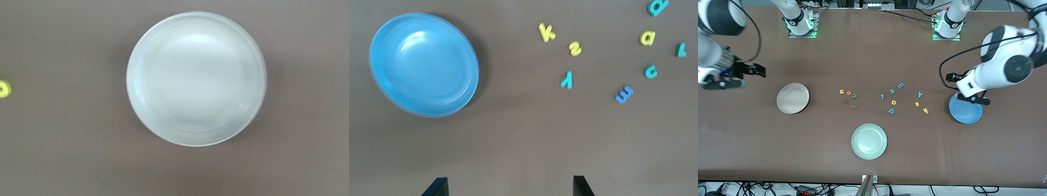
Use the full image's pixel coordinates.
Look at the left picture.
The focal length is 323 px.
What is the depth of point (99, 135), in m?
0.507
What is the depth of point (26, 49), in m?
0.466
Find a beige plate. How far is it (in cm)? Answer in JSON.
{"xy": [197, 78], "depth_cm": 48.1}
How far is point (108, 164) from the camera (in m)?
0.521
